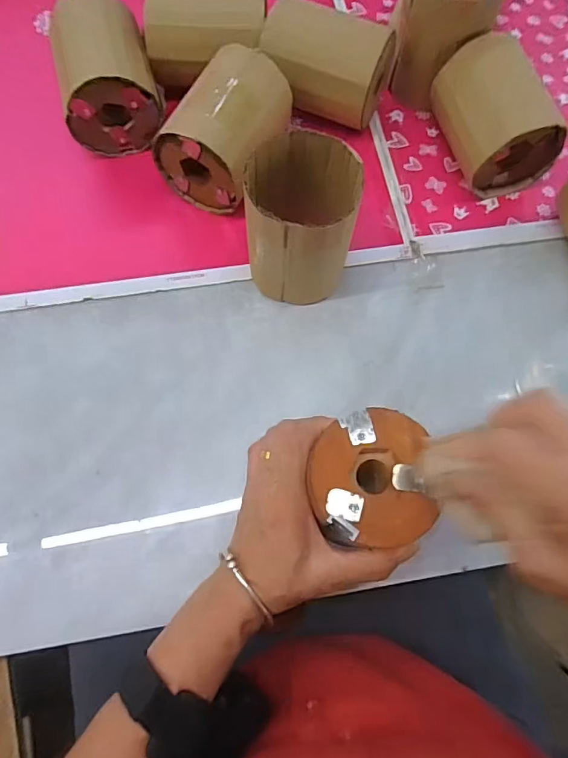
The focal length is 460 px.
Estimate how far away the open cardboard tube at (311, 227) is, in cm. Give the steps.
Opposite edges: (303, 129), (303, 305)
Real size ≈ 14.4 cm
Size in pixels = 305 - 129 = 176 px
Distance from the camera = focal length * real size / size in pixels = 460 * 14.4 / 176 = 37.6 cm
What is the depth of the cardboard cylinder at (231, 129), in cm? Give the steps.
Opposite edges: (267, 56), (180, 196)
Real size ≈ 14.8 cm
Size in pixels = sqrt((267 - 180)^2 + (196 - 56)^2) = 165 px
Distance from the camera = focal length * real size / size in pixels = 460 * 14.8 / 165 = 41.3 cm
